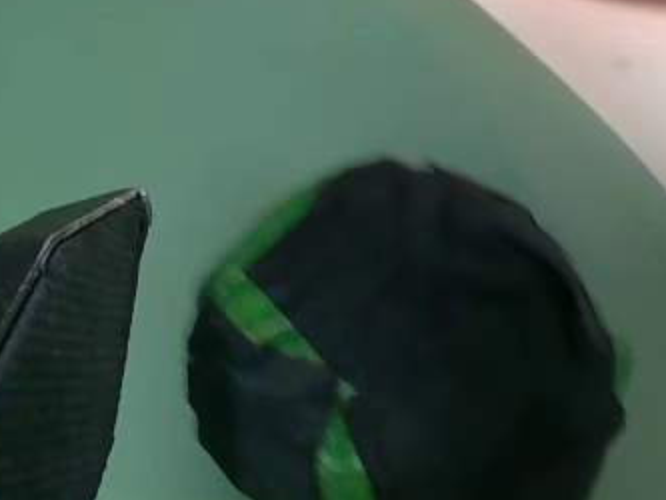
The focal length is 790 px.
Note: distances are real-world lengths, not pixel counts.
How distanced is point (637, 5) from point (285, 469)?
158 mm

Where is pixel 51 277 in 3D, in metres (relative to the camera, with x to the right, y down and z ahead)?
(-0.026, 0.002, 0.073)

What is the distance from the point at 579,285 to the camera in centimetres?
11.5

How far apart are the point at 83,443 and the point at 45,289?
0.057ft

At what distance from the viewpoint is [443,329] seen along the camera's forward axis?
10.6cm

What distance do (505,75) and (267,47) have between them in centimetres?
5.9

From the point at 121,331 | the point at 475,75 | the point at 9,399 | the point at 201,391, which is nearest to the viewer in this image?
the point at 9,399

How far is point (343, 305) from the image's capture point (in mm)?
106

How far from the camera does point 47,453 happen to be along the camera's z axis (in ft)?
0.235

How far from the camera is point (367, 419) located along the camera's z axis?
0.333 ft

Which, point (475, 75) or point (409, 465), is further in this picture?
point (475, 75)

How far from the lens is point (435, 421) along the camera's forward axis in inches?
4.04

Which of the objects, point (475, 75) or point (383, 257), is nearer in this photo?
point (383, 257)

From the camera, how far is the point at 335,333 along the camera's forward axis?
10.5 cm

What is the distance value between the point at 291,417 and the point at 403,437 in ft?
0.048

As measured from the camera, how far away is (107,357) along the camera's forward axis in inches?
3.42

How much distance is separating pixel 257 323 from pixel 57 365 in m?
0.038

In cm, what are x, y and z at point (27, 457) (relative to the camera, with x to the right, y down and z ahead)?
(-2.5, 1.7, 6.8)

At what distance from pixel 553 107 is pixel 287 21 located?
0.068 meters

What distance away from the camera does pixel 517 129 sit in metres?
0.182

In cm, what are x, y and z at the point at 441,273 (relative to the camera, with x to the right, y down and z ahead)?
(1.5, 0.3, 10.9)

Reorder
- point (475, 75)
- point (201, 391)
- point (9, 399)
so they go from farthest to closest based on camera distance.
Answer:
point (475, 75) > point (201, 391) > point (9, 399)

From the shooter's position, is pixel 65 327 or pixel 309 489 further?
pixel 309 489
